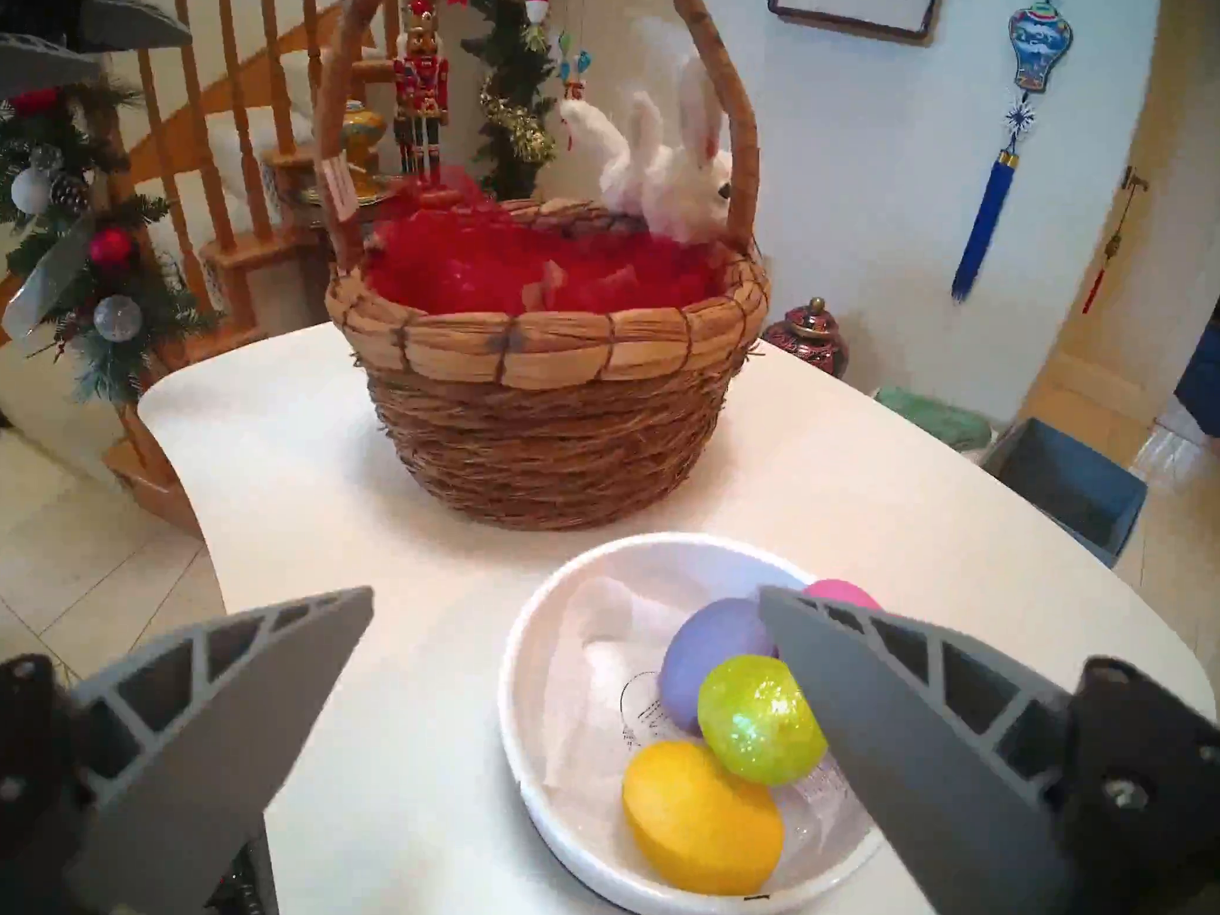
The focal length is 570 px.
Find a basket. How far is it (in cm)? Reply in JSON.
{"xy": [532, 420], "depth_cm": 25.3}
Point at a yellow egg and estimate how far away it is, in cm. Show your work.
Position in the image: (709, 828)
Edges: (625, 773), (771, 872)
Size in the image = sqrt((771 - 625)**2 + (872 - 773)**2) = 176 px
Physical size ~ 5.0 cm
Depth = focal length * physical size / size in the image = 570 * 5.0 / 176 = 16.2 cm
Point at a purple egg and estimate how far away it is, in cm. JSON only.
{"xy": [725, 630], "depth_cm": 19.8}
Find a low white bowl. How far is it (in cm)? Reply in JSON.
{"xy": [689, 570], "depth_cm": 23.9}
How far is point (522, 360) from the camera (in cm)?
22.5
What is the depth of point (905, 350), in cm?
135.9
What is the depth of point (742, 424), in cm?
39.9
